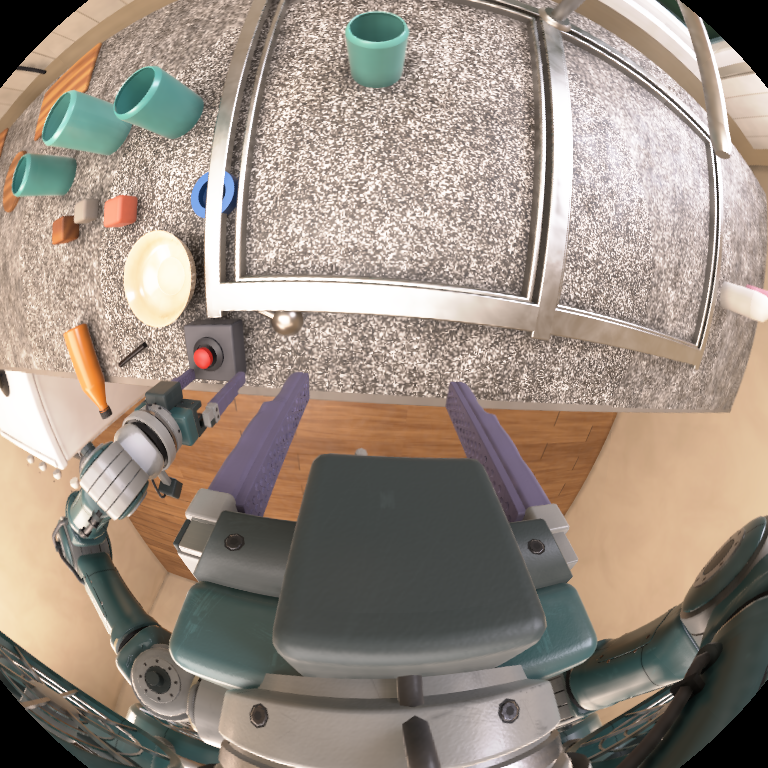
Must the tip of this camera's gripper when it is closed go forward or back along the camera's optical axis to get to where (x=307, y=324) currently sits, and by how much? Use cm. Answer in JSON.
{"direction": "forward", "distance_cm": 24.6}

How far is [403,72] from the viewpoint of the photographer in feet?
0.823

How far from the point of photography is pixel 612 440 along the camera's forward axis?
63.39 inches

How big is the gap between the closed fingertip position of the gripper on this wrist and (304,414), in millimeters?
1415

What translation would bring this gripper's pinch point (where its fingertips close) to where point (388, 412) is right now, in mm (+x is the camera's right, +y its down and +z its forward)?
(26, 145, 1348)

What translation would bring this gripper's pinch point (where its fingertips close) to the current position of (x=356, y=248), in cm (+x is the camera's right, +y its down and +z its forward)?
(-3.5, -19.0, 20.3)

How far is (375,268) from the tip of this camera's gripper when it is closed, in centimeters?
27.1

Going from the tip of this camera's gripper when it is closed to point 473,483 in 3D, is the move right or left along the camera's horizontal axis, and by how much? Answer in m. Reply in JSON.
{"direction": "right", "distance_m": 0.017}

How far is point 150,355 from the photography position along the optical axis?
0.422 m

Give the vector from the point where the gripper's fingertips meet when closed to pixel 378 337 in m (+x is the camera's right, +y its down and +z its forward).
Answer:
(-0.005, -0.072, 0.258)

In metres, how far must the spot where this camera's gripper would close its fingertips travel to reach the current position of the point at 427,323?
0.276

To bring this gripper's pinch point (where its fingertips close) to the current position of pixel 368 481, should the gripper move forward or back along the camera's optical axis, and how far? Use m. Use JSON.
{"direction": "back", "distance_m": 0.125}

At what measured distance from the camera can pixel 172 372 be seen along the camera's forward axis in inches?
17.23

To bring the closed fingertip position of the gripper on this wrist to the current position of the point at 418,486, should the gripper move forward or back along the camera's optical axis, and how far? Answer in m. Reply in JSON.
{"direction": "back", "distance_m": 0.125}

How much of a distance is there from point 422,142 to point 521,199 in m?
0.166

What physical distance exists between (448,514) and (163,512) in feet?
9.731

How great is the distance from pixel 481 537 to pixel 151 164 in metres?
0.613

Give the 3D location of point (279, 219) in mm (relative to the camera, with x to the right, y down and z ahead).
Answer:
(-147, -232, 348)

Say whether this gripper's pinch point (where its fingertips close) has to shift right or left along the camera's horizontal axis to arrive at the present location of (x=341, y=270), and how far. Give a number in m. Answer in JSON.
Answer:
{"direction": "left", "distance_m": 0.056}

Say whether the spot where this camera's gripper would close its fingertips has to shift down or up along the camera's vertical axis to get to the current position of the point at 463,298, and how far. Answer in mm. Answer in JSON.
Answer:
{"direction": "up", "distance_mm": 121}
